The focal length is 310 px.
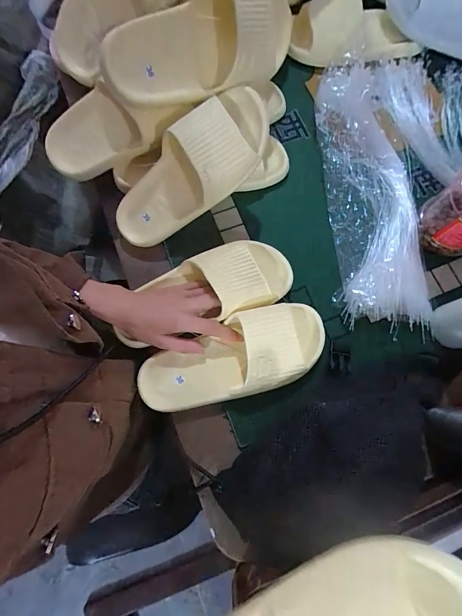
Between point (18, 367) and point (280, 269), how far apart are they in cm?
32.7

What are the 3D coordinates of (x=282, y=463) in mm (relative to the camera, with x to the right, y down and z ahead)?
(63, 192, 387)

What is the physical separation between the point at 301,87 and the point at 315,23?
0.661 feet

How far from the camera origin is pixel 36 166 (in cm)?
62.2

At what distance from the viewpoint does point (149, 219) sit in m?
0.450

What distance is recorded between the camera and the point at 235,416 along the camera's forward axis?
0.415 meters

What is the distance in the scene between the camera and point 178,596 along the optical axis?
3.104 ft

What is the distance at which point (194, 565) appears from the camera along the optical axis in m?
0.990

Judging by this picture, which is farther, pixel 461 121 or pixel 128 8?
pixel 461 121

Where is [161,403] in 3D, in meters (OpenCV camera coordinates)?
(-0.089, 0.122, 0.400)

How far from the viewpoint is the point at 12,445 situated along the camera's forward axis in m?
0.203

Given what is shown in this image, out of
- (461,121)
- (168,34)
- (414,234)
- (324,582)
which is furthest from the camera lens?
(461,121)

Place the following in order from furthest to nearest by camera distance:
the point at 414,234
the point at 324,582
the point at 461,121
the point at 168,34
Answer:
the point at 461,121
the point at 414,234
the point at 168,34
the point at 324,582

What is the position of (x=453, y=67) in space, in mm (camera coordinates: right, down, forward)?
(413, -445, 580)

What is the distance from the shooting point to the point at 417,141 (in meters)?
0.533

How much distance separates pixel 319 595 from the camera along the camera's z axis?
22.0cm

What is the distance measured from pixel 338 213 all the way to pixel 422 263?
0.147 metres

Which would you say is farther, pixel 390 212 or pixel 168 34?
pixel 390 212

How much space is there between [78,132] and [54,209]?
0.858ft

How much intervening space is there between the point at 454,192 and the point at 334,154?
18.5cm

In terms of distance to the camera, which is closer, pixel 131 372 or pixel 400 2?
pixel 131 372

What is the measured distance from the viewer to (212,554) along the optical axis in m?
1.002

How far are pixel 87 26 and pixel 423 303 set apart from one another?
614 millimetres
